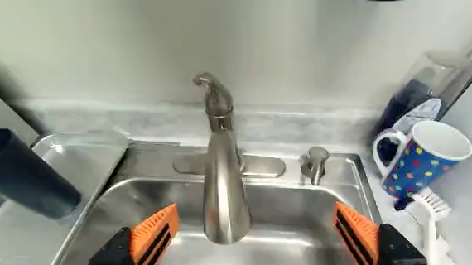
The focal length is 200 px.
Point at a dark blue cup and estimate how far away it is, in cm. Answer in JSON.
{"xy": [27, 173], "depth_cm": 30.6}
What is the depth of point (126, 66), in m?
0.401
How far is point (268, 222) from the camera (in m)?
0.545
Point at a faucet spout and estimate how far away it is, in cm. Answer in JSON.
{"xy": [224, 196], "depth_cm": 19.9}
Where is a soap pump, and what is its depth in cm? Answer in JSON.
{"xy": [316, 163], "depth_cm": 41.8}
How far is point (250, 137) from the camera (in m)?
0.496
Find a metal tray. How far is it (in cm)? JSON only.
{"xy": [85, 158], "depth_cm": 47.8}
